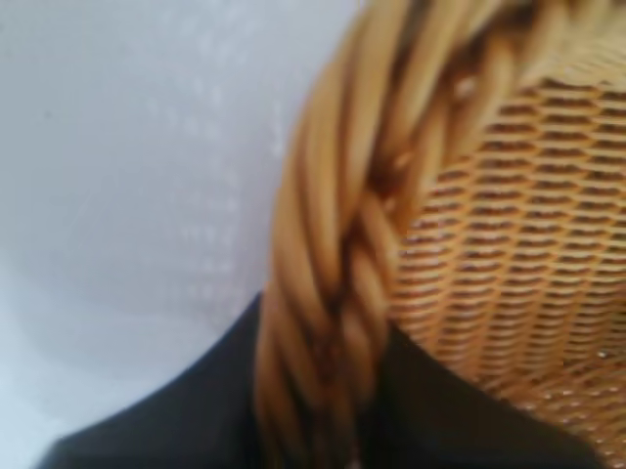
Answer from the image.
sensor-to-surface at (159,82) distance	5.2 in
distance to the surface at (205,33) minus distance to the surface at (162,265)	-1.0 in
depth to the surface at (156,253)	6.0 in
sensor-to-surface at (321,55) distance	5.5 in
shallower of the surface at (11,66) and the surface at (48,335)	The surface at (11,66)
